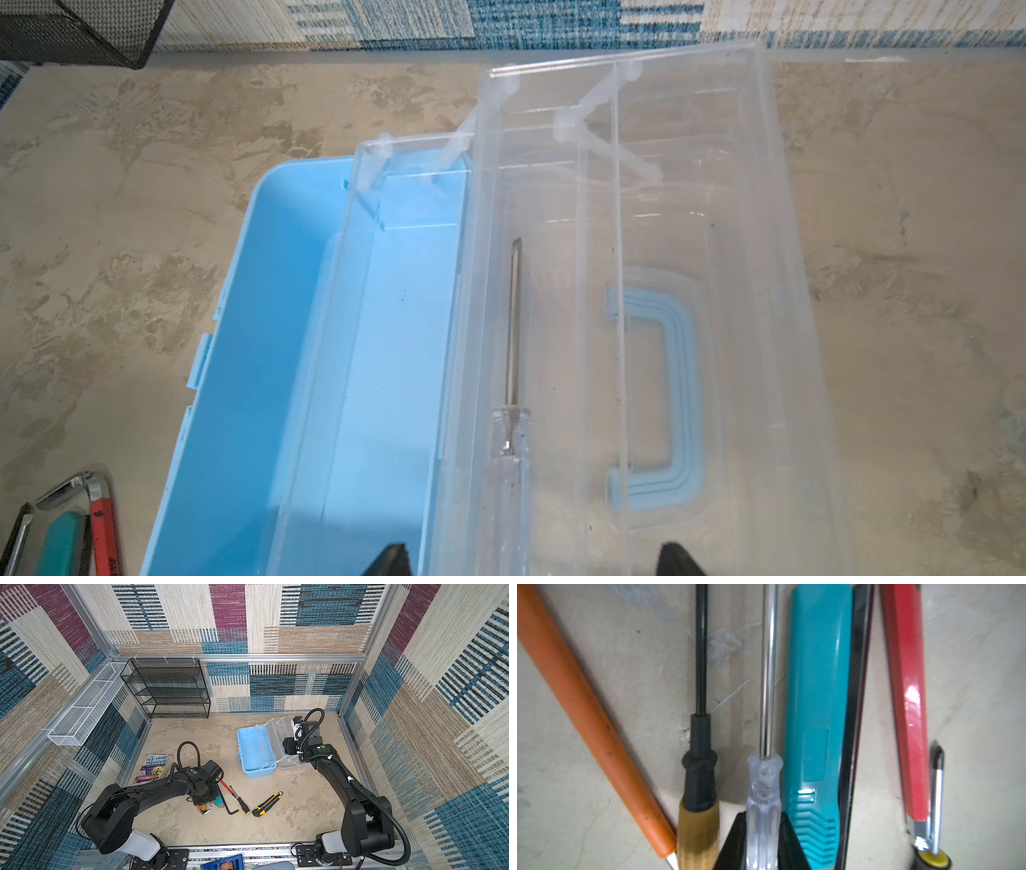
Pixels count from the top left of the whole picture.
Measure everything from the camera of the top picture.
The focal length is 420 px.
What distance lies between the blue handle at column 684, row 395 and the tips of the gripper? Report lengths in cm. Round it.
19 centimeters
